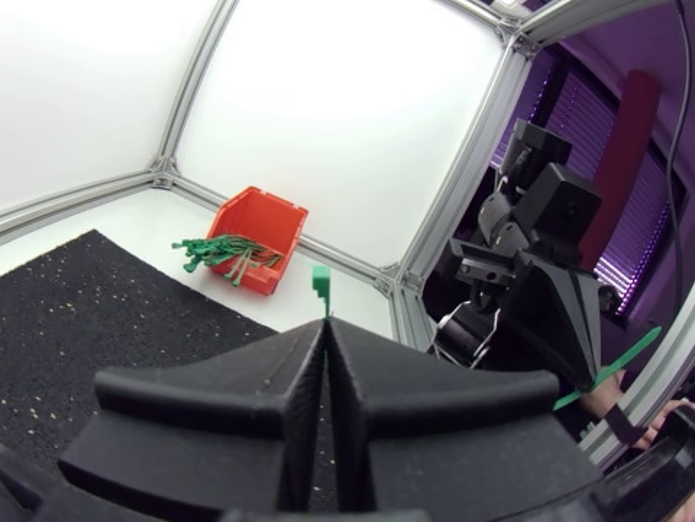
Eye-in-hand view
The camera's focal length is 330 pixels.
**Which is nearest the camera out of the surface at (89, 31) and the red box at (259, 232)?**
surface at (89, 31)

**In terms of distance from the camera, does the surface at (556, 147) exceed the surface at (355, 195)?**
no

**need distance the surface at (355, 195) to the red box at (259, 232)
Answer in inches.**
10.0

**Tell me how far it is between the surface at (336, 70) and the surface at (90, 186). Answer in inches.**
24.3

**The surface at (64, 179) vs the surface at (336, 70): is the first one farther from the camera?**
no

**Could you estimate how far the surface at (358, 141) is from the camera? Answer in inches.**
29.5

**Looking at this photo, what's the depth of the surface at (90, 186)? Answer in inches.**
20.1

